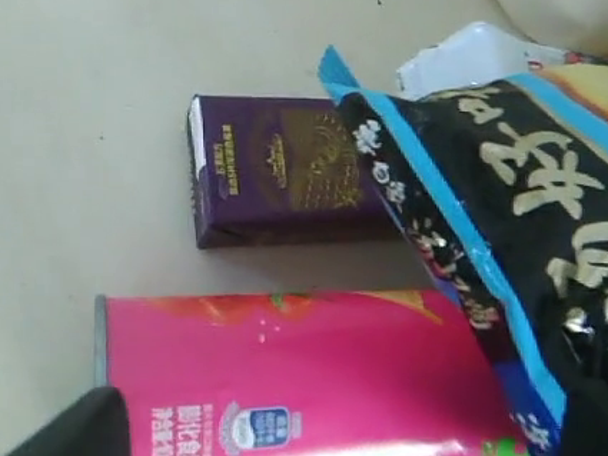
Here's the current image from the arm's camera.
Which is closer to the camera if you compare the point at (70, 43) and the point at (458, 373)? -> the point at (458, 373)
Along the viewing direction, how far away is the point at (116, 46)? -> about 282 mm
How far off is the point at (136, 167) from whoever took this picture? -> about 268 mm
